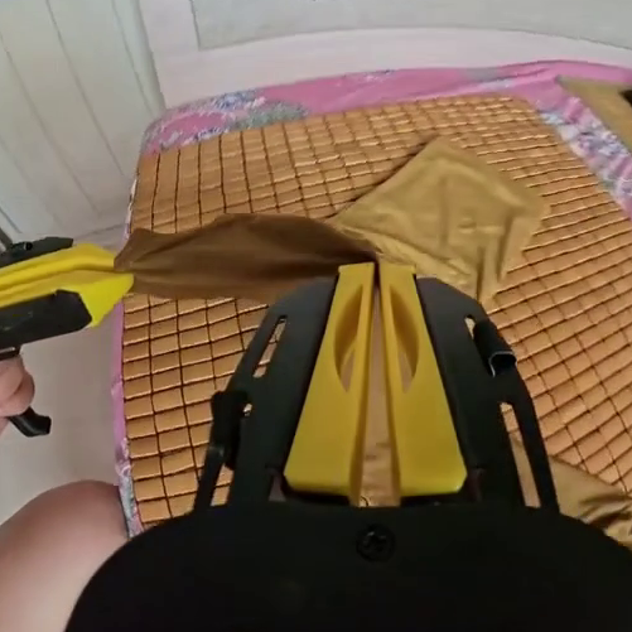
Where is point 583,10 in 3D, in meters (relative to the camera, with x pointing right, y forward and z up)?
(0.713, 0.542, 0.835)

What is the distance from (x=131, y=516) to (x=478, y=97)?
2.996 ft

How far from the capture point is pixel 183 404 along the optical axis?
39.6cm

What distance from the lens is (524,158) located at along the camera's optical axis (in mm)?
512

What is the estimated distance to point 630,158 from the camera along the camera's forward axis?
504 millimetres

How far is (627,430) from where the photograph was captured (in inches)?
12.24

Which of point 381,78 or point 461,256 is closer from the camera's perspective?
point 461,256

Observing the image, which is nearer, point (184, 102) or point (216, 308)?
point (216, 308)

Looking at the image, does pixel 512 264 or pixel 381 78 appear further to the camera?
pixel 381 78

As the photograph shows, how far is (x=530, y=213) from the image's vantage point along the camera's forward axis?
0.45 m

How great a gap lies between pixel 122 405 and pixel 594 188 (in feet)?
2.64

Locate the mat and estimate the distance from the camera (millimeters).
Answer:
(630, 353), 349 millimeters

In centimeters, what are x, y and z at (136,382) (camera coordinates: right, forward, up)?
(-22.1, 41.3, -8.5)

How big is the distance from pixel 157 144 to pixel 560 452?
0.82m

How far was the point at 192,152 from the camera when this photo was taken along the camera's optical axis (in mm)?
593

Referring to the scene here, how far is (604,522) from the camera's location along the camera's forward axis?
27.4 cm

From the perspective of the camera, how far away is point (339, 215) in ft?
1.59

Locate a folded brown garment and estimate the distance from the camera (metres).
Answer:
[457, 208], 0.459 metres

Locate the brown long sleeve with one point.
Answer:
(252, 255)

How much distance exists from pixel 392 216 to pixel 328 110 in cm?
30.5
